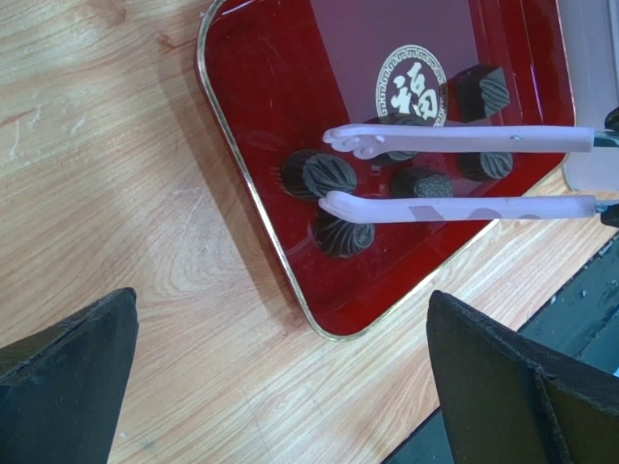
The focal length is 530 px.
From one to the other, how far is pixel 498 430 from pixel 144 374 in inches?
6.32

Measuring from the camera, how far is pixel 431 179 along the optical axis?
0.926 ft

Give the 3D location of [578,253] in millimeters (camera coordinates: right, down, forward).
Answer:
(209, 17, 417)

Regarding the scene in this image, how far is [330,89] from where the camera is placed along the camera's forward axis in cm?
25.5

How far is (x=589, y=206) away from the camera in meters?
0.18

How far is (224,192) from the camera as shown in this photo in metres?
0.23

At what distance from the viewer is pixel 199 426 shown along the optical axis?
0.777ft

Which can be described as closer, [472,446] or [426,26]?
[472,446]

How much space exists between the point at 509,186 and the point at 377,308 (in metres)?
0.13

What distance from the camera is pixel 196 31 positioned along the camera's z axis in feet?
0.70

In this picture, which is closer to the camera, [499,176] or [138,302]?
[138,302]

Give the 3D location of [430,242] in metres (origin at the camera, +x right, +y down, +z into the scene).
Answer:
(0.069, 0.006, 0.305)

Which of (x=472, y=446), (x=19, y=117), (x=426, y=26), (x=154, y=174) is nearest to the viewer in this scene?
(x=472, y=446)

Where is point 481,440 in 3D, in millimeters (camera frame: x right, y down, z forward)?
(35, 43, 109)

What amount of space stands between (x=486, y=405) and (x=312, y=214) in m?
0.16

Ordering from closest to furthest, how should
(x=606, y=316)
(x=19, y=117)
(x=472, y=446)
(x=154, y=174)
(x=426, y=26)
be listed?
(x=472, y=446), (x=19, y=117), (x=154, y=174), (x=426, y=26), (x=606, y=316)

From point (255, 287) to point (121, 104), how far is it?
100 mm

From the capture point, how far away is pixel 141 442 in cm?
22.1

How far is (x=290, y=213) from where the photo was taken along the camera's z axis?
0.818 ft

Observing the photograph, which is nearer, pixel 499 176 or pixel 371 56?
pixel 371 56

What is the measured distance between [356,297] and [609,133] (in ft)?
0.48

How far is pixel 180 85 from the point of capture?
0.697 ft

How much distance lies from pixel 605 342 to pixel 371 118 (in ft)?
1.05
